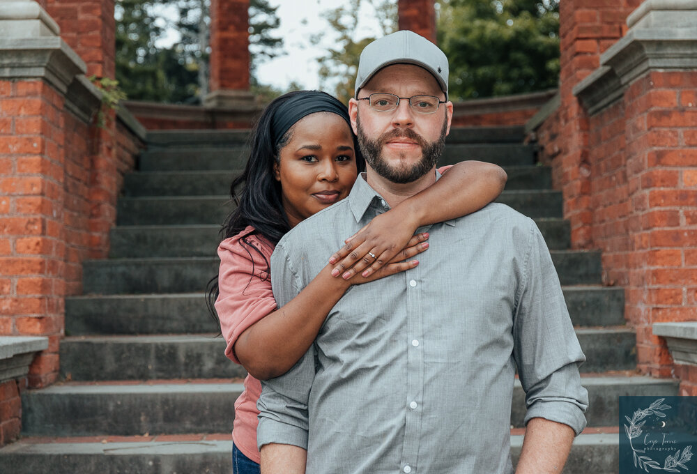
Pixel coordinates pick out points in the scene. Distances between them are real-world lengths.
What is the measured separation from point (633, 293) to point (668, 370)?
0.50 meters

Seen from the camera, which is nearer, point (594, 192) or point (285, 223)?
point (285, 223)

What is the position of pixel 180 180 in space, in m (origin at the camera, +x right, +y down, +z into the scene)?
(-1.47, -0.49, 5.62)

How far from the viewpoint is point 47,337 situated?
3.51 metres

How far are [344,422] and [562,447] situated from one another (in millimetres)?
456

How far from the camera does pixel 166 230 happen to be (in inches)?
189

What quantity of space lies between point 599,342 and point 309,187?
8.37ft

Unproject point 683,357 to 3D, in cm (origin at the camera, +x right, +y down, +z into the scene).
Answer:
(174, 63, 333)

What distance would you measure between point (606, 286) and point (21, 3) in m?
3.92

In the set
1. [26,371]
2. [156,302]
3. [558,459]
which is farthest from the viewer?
[156,302]

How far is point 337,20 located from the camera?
10.0 meters

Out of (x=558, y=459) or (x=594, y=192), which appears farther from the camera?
(x=594, y=192)

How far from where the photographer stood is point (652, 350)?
11.6 ft

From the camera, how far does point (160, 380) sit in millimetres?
3727

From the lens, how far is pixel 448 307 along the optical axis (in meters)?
1.33

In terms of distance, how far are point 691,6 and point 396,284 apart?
2995 millimetres

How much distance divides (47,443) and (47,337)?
23.4 inches

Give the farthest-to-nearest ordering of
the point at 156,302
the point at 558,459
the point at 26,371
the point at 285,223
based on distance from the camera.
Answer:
the point at 156,302, the point at 26,371, the point at 285,223, the point at 558,459

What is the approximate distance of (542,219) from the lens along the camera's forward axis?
4922mm

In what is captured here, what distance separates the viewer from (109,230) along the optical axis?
4.85 meters

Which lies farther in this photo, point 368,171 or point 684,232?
point 684,232

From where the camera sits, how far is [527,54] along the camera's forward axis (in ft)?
62.4

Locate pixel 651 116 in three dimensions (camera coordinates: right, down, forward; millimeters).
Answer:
(1640, -651, 3484)
